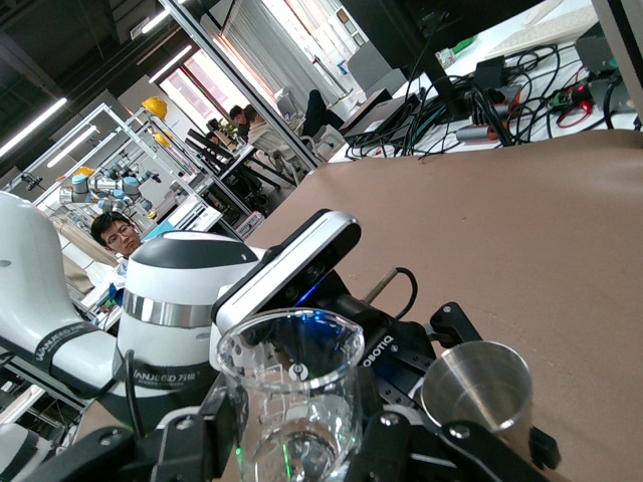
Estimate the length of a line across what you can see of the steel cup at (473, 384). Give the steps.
Actual size ≈ 4.9 cm
Opposite edges: (430, 365), (531, 410)
Size in pixels = √((531 - 430)² + (410 - 365)²) = 111 px
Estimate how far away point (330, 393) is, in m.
0.12
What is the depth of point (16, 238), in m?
0.38
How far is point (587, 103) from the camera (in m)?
0.61
